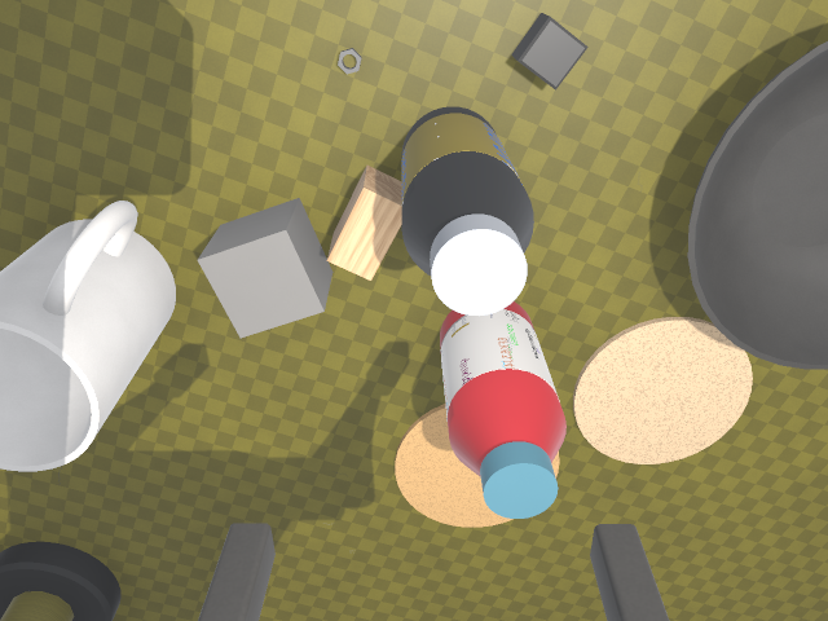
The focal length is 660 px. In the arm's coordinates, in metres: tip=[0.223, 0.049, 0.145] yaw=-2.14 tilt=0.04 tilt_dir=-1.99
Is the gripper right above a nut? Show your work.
Nut: pixel (342, 64)
Going straight down, the gripper lands at: (413, 191)
Error right in the image ≈ -0.031 m
Error up in the image ≈ 0.062 m
Image right, in the arm's axes = (cos(yaw), sin(yaw)) = (cos(-2.14), sin(-2.14)) = (-0.539, -0.842)
Image up, in the arm's axes = (-sin(yaw), cos(yaw)) = (0.842, -0.539)
Move = error right · image right + error up · image up = -0.031 · (-0.539, -0.842) + 0.062 · (0.842, -0.539) = (0.069, -0.007) m
Goal = tip + move = (0.223, 0.049) + (0.069, -0.007) = (0.292, 0.042) m
Distance to move = √(0.069² + (-0.007)²) = 0.069 m
Lined up (within 0.02 m)? 0.069 ≥ 0.02, so no
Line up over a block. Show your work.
Block: pixel (368, 224)
Going straight down, the gripper lands at: (413, 191)
Error right in the image ≈ -0.022 m
Error up in the image ≈ -0.003 m
Image right, in the arm's axes = (cos(yaw), sin(yaw)) = (cos(-2.14), sin(-2.14)) = (-0.539, -0.842)
Image up, in the arm's axes = (-sin(yaw), cos(yaw)) = (0.842, -0.539)
Move = error right · image right + error up · image up = -0.022 · (-0.539, -0.842) + (-0.003) · (0.842, -0.539) = (0.009, 0.020) m
Goal = tip + move = (0.223, 0.049) + (0.009, 0.020) = (0.232, 0.069) m
Distance to move = √(0.009² + 0.020²) = 0.022 m
Lined up to begin with (within 0.02 m)? 0.022 ≥ 0.02, so no
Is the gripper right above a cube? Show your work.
Cube: pixel (268, 268)
Going straight down, the gripper lands at: (413, 191)
Error right in the image ≈ -0.068 m
Error up in the image ≈ -0.021 m
Image right, in the arm's axes = (cos(yaw), sin(yaw)) = (cos(-2.14), sin(-2.14)) = (-0.539, -0.842)
Image up, in the arm's axes = (-sin(yaw), cos(yaw)) = (0.842, -0.539)
Move = error right · image right + error up · image up = -0.068 · (-0.539, -0.842) + (-0.021) · (0.842, -0.539) = (0.019, 0.069) m
Goal = tip + move = (0.223, 0.049) + (0.019, 0.069) = (0.242, 0.118) m
Distance to move = √(0.019² + 0.069²) = 0.072 m
Lined up (within 0.02 m)? 0.072 ≥ 0.02, so no
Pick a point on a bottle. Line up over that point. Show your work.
Bottle: pixel (465, 211)
Going straight down, the gripper lands at: (413, 191)
Error right in the image ≈ 0.016 m
Error up in the image ≈ 0.031 m, ignoring height (the point only appears below the landing spot because of the viewpoint)
Image right, in the arm's axes = (cos(yaw), sin(yaw)) = (cos(-2.14), sin(-2.14)) = (-0.539, -0.842)
Image up, in the arm's axes = (-sin(yaw), cos(yaw)) = (0.842, -0.539)
Move = error right · image right + error up · image up = 0.016 · (-0.539, -0.842) + 0.031 · (0.842, -0.539) = (0.017, -0.030) m
Goal = tip + move = (0.223, 0.049) + (0.017, -0.030) = (0.240, 0.019) m
Distance to move = √(0.017² + (-0.030)²) = 0.034 m
Lined up to begin with (within 0.02 m)? 0.034 ≥ 0.02, so no
